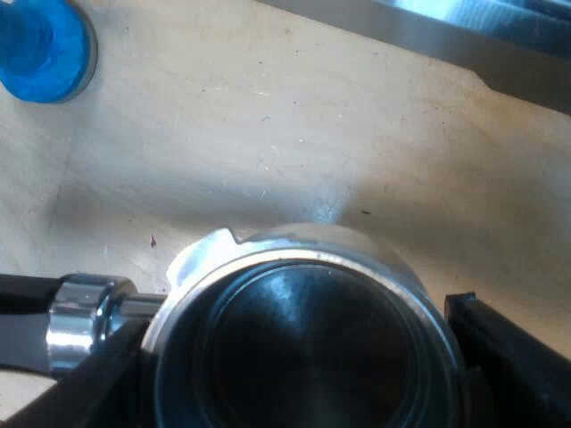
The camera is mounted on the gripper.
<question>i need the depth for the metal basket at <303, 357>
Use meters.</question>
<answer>0.117 meters</answer>
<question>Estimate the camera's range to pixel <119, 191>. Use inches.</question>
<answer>10.4 inches</answer>
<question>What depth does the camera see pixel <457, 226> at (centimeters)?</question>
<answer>23.3 centimeters</answer>
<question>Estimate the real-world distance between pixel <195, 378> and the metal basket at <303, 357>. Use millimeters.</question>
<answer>23 millimeters</answer>
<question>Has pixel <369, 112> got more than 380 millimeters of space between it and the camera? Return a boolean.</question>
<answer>false</answer>
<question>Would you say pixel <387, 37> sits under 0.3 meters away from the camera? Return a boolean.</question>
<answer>true</answer>
